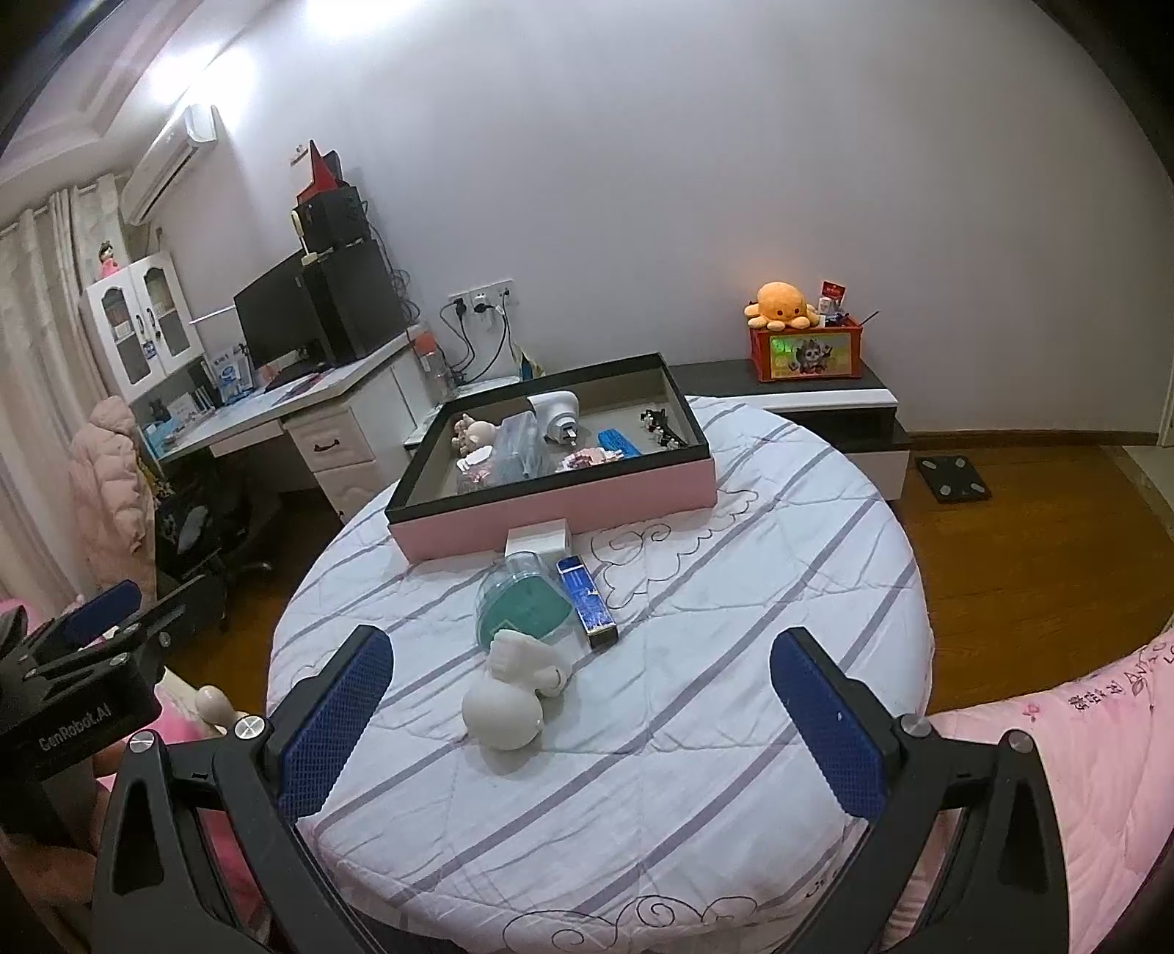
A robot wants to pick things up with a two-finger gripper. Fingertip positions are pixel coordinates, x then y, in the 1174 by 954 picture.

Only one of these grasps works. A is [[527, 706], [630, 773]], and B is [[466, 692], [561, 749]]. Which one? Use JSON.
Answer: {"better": "B", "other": "finger_hits_object"}

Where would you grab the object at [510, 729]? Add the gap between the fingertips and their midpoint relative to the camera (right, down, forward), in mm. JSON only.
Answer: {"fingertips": [[473, 665], [579, 731]], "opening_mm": 85, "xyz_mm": [-33, 110, 240]}

